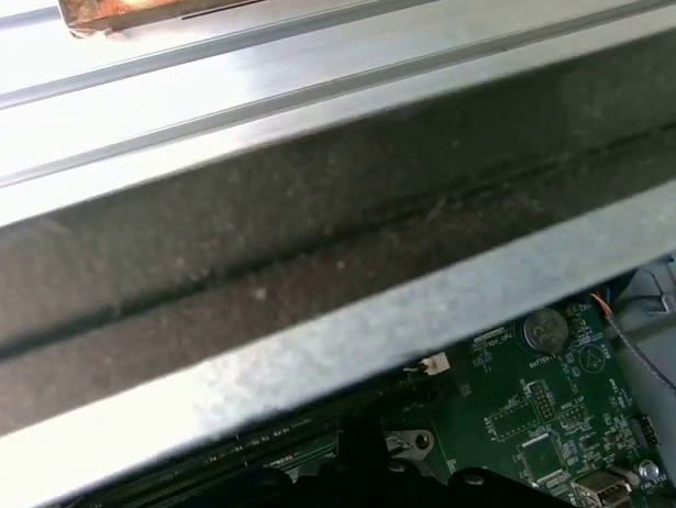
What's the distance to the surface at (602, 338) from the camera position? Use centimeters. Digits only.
19.3
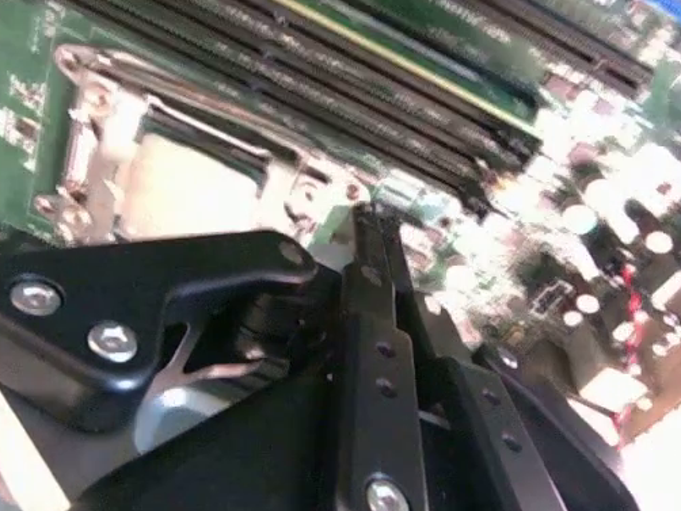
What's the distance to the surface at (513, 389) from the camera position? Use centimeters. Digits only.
10.9
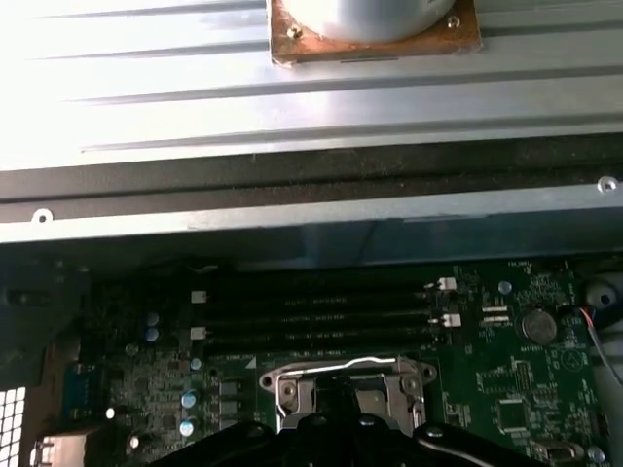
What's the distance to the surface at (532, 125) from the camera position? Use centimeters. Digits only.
28.1
